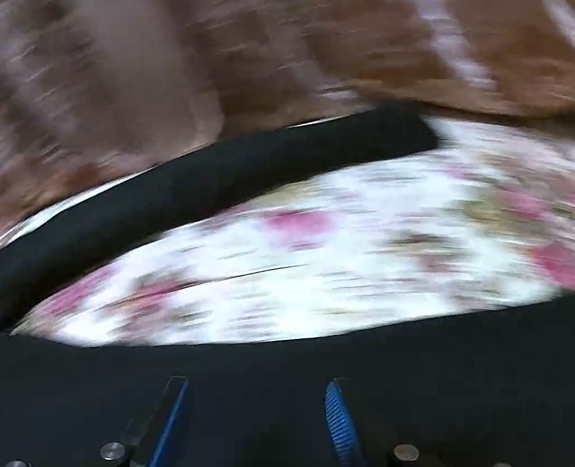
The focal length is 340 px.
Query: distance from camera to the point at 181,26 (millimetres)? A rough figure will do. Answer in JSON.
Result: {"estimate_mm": 366}
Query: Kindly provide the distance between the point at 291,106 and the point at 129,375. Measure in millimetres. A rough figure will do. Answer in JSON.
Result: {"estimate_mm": 434}
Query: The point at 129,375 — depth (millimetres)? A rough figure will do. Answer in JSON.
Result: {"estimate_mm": 198}
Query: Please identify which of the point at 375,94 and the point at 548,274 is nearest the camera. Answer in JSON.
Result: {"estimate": "point at 548,274"}
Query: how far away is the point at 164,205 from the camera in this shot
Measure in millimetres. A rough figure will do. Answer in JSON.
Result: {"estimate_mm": 354}
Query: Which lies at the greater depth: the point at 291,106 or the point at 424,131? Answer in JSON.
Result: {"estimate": "point at 291,106"}
